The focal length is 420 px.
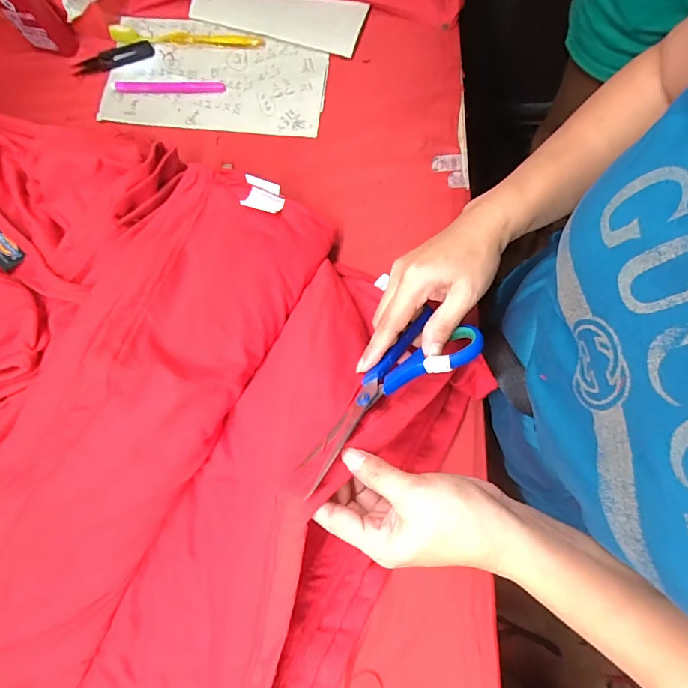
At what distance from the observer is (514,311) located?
0.370 meters

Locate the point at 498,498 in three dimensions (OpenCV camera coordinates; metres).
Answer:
(0.097, 0.097, 0.265)

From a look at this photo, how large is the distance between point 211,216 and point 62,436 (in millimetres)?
229

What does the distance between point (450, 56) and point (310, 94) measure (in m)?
0.166

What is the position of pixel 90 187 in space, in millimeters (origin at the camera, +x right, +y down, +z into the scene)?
(-225, -138, 374)

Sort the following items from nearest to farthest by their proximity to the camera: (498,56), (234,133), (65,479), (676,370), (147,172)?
1. (676,370)
2. (65,479)
3. (147,172)
4. (234,133)
5. (498,56)

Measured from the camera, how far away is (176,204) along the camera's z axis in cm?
40.0

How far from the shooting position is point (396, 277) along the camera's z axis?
12.55 inches

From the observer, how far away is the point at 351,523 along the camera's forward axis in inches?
10.37

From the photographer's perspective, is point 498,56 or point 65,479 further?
point 498,56

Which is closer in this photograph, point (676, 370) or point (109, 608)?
point (676, 370)

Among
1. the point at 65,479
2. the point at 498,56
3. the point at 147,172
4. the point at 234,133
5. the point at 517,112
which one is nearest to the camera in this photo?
the point at 65,479

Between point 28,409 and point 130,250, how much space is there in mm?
157

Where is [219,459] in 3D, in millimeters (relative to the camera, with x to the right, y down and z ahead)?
(-115, 106, 390)

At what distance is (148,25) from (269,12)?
142 millimetres

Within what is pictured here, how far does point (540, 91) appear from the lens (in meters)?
1.014

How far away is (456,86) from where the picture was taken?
475 millimetres

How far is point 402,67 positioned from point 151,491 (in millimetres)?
512

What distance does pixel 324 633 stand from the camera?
37.3 centimetres

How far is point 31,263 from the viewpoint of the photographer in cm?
38.8

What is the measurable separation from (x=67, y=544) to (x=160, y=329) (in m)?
0.193

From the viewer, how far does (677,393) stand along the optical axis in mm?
182
